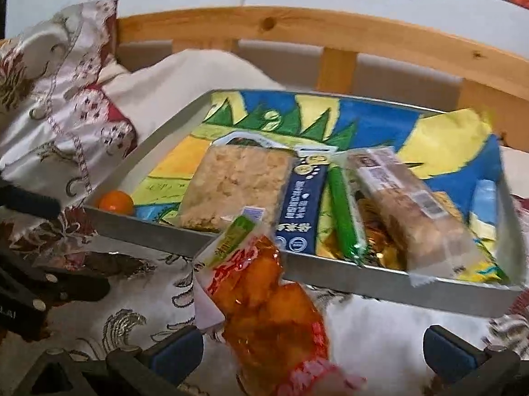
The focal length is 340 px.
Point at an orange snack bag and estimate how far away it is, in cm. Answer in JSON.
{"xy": [275, 331], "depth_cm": 17.5}
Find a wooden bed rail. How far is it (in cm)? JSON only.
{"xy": [503, 85], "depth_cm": 34.8}
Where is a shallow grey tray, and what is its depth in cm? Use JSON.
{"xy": [442, 294], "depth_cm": 20.1}
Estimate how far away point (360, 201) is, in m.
0.249
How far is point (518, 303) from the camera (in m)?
0.214
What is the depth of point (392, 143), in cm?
36.3
